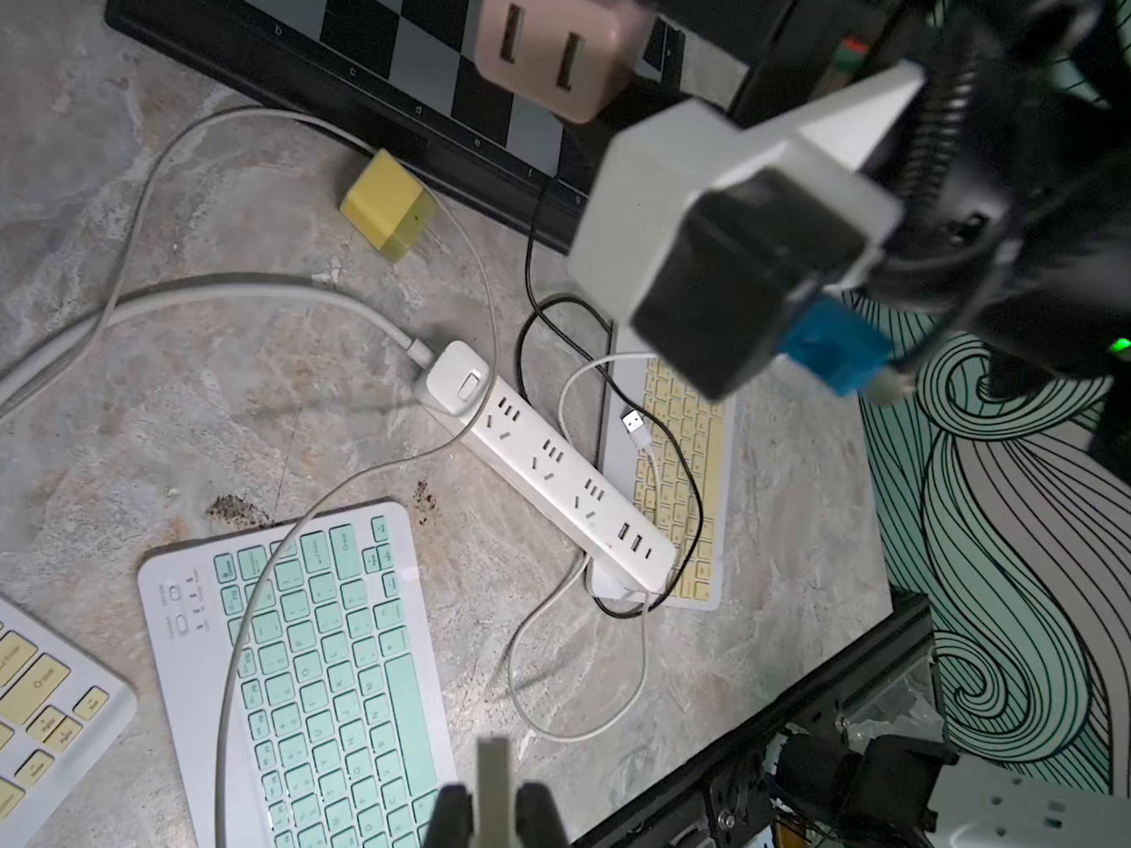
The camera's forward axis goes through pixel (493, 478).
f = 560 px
(1) where is the white plug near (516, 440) relative to the camera? answer as x, y, z in m, using x forward, y left, z up.
Solution: [0.362, -0.019, 0.032]
(2) Output the position of the yellow charger relative to the camera: x, y, z in m, axes x forward, y left, z up.
Solution: [0.328, 0.057, 0.158]
